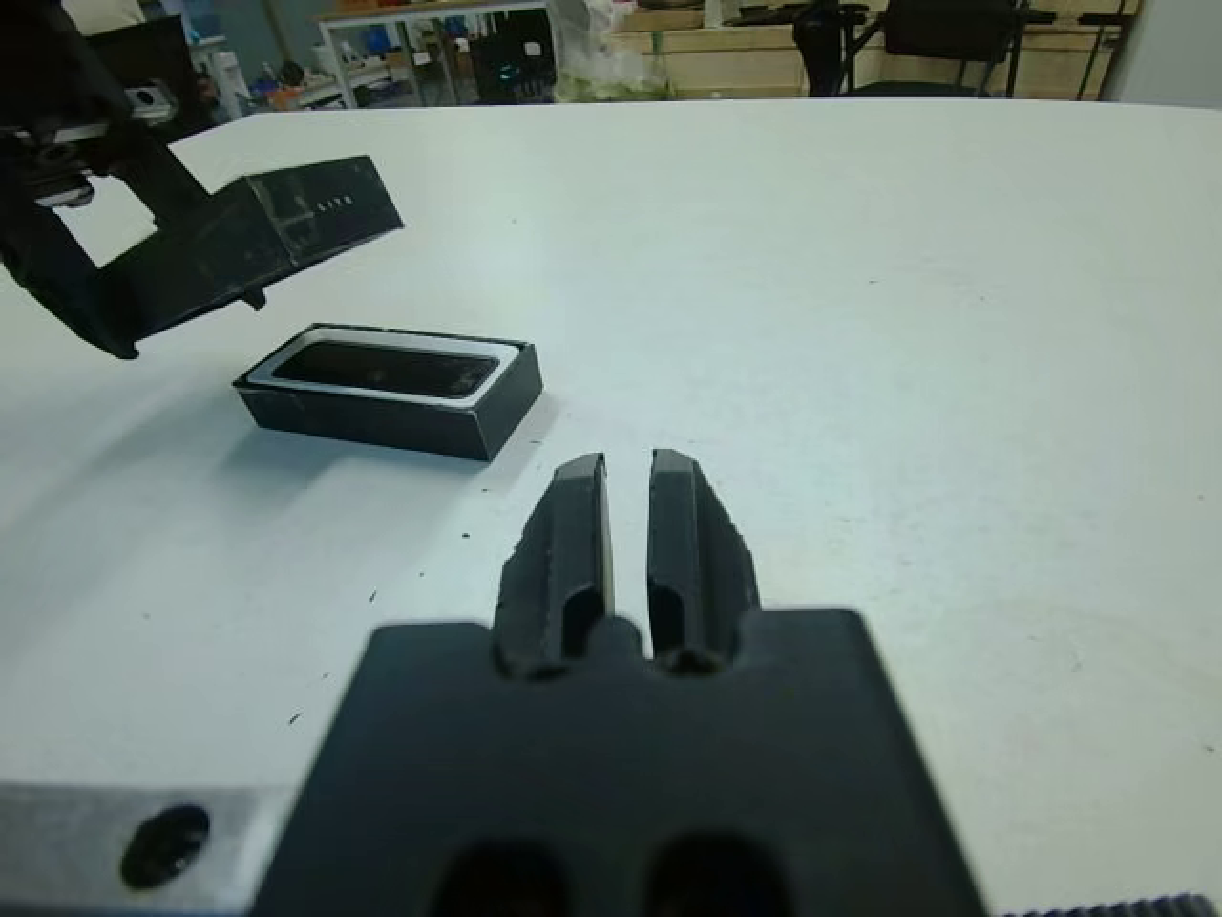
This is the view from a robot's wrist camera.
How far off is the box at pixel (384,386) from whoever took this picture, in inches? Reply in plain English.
Looking through the camera, the box at pixel (384,386) is about 8.0 in away.
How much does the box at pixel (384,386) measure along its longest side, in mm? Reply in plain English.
The real-world length of the box at pixel (384,386) comes to approximately 109 mm.
